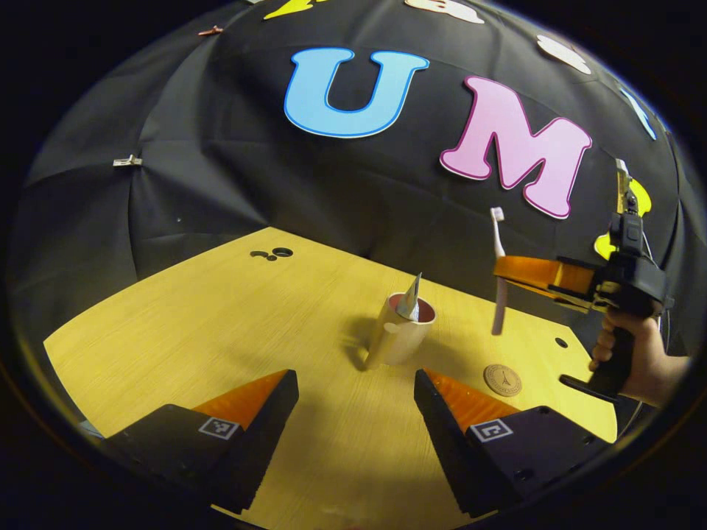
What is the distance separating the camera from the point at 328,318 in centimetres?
38.3

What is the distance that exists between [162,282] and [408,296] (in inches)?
16.85

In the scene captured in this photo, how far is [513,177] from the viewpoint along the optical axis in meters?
0.393

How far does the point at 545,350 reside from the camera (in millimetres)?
398

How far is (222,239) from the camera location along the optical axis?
658mm

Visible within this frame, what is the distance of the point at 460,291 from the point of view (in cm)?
59.0

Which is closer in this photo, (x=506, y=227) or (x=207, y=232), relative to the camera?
(x=506, y=227)

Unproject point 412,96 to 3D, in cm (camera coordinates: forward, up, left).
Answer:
(36.4, 40.3, -11.8)

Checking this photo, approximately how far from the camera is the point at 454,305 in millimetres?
520

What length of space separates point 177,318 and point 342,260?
419 millimetres

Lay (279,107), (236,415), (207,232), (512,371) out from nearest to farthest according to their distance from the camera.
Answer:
(236,415) → (512,371) → (279,107) → (207,232)

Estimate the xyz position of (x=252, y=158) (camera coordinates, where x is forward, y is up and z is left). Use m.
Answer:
(0.544, 0.332, 0.275)

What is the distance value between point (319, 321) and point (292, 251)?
269mm

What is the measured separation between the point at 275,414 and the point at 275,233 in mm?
628

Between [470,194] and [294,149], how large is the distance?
435 mm

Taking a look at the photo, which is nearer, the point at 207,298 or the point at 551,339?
the point at 207,298

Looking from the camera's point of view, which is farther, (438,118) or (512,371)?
(438,118)

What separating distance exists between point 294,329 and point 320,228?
37.2cm

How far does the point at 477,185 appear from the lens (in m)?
0.437

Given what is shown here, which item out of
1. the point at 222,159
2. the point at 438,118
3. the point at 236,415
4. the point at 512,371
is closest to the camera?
the point at 236,415

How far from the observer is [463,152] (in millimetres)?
404

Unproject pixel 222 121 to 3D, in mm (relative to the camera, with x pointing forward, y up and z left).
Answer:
(474, 469, 376)

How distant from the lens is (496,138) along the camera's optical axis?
36.0 centimetres
